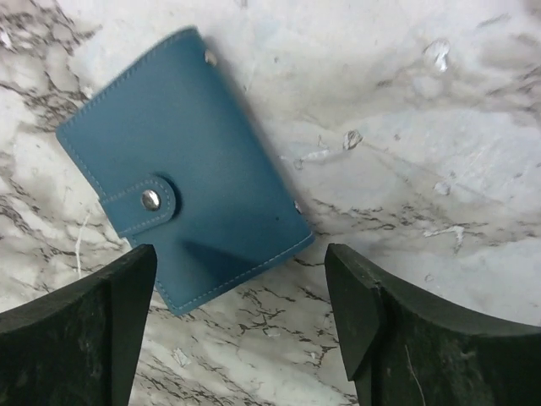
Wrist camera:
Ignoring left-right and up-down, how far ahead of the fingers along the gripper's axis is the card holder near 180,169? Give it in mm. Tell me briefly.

Looks like 30 mm.

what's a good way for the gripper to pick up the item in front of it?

close the fingers gently on its opposite edges, since it's lying flat.

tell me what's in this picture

a dark teal wallet with a snap tab lies on a marble-patterned surface, with two black gripper fingers at the bottom edge.

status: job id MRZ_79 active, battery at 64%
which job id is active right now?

MRZ_79

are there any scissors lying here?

no, there are no scissors in view.

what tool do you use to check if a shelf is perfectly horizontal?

a spirit level

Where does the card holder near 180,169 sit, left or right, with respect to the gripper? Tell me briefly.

Easy: left.

